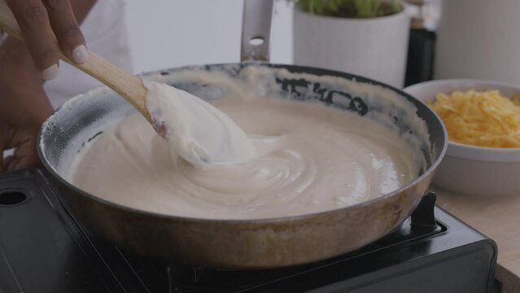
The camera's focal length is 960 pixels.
Is the white sauce at [263, 181] further away from the camera than the white planter pot at [354, 45]? Yes or no?
no

i need the depth for point [475, 124]
80.5 centimeters

Is point [212, 127] at less than 30 centimeters from the camera? Yes or no?
no

how far the white planter pot at [354, 45] from point [475, 124]
20.0 centimeters

Distance of point [399, 102] from the lens?
75.8 centimeters

